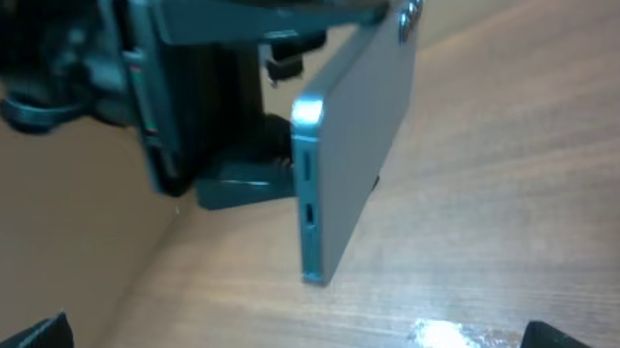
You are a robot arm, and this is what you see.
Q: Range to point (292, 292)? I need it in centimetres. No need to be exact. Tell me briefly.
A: From the lens, point (292, 292) is about 48 centimetres away.
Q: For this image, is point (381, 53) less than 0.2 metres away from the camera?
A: yes
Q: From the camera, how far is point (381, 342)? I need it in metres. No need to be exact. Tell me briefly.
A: Point (381, 342) appears at a camera distance of 0.35 metres.
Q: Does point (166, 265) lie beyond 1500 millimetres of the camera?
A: no
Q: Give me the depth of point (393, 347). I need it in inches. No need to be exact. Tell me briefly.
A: From where the picture was taken, point (393, 347) is about 13 inches away.
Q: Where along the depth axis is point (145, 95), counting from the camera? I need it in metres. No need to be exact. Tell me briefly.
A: Point (145, 95) has a depth from the camera of 0.18 metres.
